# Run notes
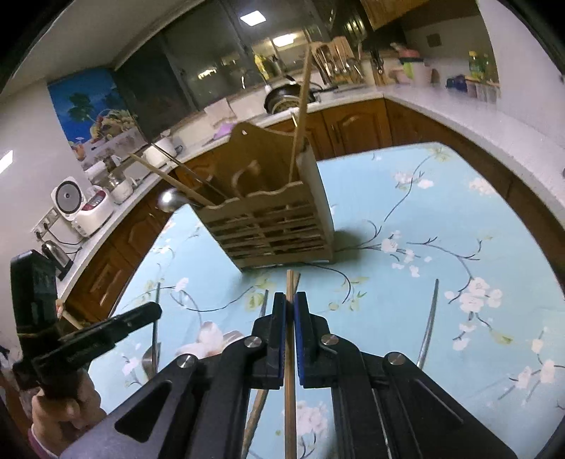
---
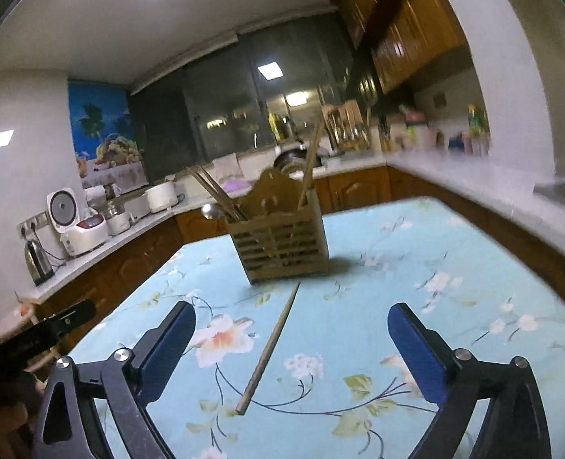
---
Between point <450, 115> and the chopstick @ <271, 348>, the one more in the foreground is the chopstick @ <271, 348>.
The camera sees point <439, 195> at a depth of 59.8 cm.
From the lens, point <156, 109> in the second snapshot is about 185.2 cm away.
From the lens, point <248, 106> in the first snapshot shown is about 133.5 cm away.
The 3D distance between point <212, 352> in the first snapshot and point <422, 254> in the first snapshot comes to 25.9 cm.
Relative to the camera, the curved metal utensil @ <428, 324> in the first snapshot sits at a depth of 15.2 cm.
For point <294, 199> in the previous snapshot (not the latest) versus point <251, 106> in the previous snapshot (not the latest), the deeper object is point <251, 106> in the previous snapshot (not the latest).
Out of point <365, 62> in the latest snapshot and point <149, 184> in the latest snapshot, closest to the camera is point <365, 62> in the latest snapshot.
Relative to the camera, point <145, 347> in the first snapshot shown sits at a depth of 24.1 cm.
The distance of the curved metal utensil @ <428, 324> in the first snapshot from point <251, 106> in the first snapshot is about 162.1 cm.
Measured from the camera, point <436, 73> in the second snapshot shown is 87.6 cm away.
